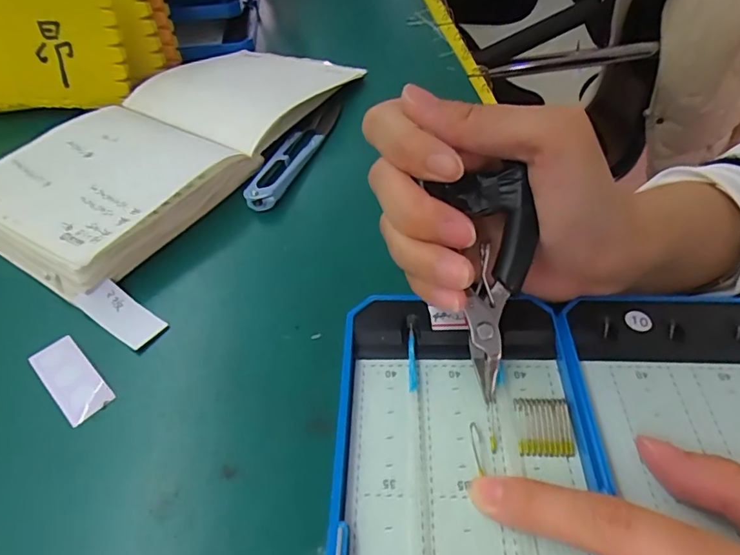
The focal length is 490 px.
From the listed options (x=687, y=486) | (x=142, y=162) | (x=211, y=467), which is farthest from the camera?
(x=142, y=162)

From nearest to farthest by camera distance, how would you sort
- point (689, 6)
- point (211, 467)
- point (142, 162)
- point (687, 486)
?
point (687, 486) < point (211, 467) < point (142, 162) < point (689, 6)

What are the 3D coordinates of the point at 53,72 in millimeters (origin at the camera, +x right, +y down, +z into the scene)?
(-225, -145, 344)

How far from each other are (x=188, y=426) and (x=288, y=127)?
0.196m

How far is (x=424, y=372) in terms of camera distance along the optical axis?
201 millimetres

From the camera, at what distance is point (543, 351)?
7.95 inches

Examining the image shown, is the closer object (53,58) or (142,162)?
(142,162)

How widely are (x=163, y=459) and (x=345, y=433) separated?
0.227 feet

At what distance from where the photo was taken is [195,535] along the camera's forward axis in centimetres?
16.7

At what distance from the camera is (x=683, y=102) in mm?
693

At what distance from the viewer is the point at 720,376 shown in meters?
0.194

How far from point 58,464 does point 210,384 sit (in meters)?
0.061

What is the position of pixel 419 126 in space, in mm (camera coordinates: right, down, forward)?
(18, -55, 180)

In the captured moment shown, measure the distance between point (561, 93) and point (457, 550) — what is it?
906 mm

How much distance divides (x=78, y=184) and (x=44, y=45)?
14.3 cm

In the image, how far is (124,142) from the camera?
0.295 meters

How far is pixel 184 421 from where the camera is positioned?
19.5 centimetres

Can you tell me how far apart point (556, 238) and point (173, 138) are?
0.799ft

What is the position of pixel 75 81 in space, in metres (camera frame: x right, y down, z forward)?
(-0.211, -0.141, 0.348)

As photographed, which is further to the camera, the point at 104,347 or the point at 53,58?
the point at 53,58

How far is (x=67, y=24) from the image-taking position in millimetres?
330

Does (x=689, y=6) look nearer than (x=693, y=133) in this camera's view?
Yes

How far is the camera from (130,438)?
0.626 feet
